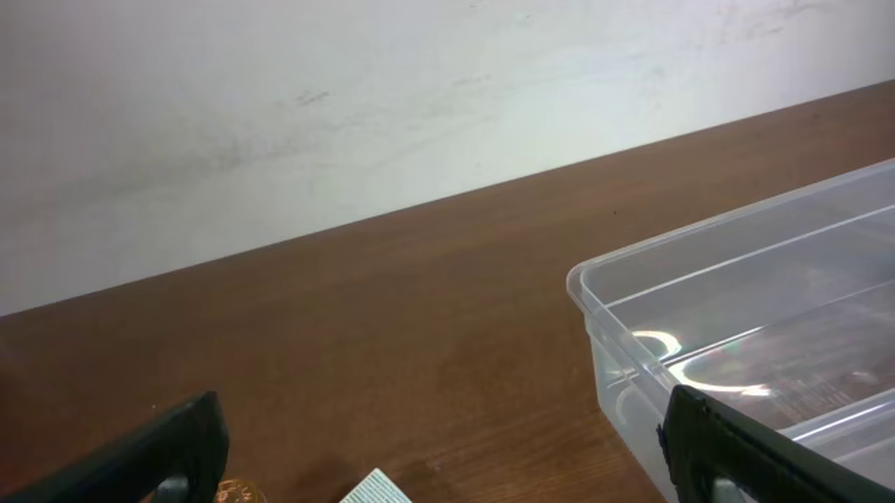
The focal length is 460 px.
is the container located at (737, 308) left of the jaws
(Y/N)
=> N
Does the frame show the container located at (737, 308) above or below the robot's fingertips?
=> Above.
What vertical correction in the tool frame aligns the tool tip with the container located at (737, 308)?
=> 9.5 centimeters down.
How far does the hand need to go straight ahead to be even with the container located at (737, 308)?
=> Roughly 18.6 centimeters.
